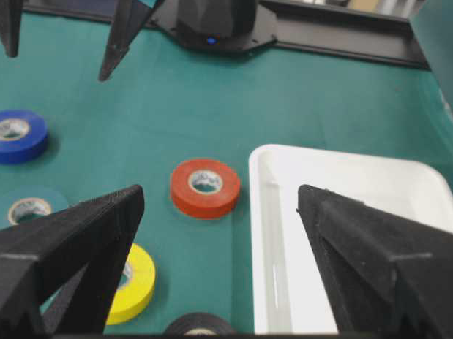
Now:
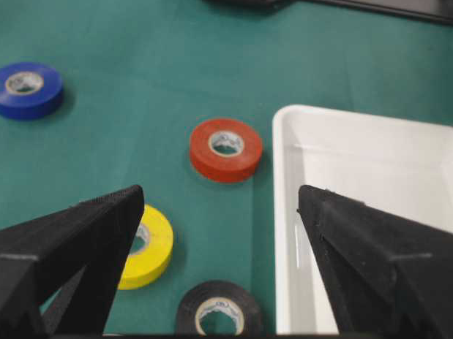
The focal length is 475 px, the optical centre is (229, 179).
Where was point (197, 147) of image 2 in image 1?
[178, 186]
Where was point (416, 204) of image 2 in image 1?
hidden
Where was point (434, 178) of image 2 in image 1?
[403, 210]
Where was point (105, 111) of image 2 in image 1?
[88, 154]
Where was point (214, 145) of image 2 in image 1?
[194, 184]
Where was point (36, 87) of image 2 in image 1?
[23, 133]
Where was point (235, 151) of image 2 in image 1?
[214, 189]
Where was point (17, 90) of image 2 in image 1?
[4, 136]
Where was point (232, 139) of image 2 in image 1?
[211, 178]
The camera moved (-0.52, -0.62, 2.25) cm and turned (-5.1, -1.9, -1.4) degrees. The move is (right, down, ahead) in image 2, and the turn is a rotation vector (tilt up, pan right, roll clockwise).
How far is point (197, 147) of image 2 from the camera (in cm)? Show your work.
Match in image 1: (178, 186)
Lens distortion: small
With the camera's turn undone = (178, 186) rotated by (5.1, 1.9, 1.4) degrees = (194, 143)
Parallax in y = 143 - 147 = -4 px, too small to triangulate
Depth ≈ 45.8 cm
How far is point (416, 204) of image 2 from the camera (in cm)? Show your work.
Match in image 1: hidden, so can't triangulate
Depth ≈ 47.7 cm
